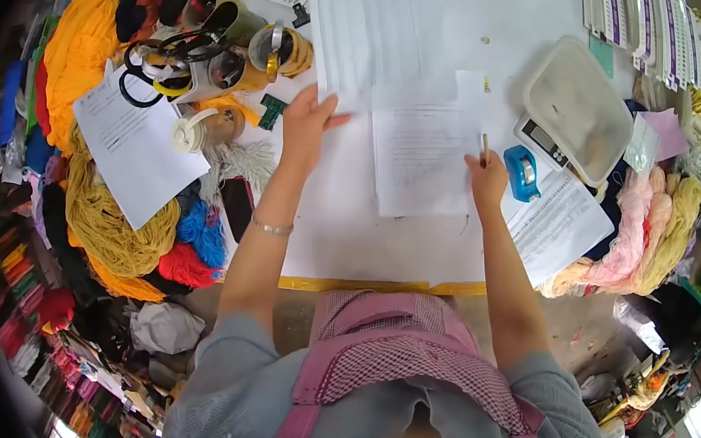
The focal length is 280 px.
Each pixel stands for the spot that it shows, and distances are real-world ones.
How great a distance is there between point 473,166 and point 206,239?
2.047 feet

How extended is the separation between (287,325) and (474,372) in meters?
1.859

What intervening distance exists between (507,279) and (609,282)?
16.71 inches

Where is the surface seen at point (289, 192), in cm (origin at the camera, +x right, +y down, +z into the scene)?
(-8.2, -3.5, 36.5)

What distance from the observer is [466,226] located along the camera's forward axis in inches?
23.07

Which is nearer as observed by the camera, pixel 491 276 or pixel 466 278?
pixel 491 276

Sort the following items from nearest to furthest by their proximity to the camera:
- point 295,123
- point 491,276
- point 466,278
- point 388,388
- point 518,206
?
1. point 388,388
2. point 295,123
3. point 491,276
4. point 518,206
5. point 466,278

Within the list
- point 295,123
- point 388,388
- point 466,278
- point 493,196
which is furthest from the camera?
point 466,278

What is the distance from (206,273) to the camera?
0.611 meters

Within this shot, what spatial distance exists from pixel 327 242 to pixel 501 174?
400mm

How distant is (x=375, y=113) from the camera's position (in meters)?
0.499

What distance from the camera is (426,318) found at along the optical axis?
477mm

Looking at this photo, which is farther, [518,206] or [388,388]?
[518,206]

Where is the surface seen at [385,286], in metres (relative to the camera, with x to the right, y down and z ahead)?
(0.083, 0.166, 0.661)

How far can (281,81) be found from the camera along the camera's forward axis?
50.5 cm

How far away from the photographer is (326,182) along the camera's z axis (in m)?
0.569

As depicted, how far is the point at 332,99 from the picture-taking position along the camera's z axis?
15.19 inches

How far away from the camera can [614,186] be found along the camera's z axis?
42.9 centimetres

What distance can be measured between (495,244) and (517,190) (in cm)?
17.5

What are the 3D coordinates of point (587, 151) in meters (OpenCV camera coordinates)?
(0.517, -0.152, 0.430)

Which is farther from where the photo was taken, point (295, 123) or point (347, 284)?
point (347, 284)

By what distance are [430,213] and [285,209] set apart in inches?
13.11

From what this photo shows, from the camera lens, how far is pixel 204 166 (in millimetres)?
497
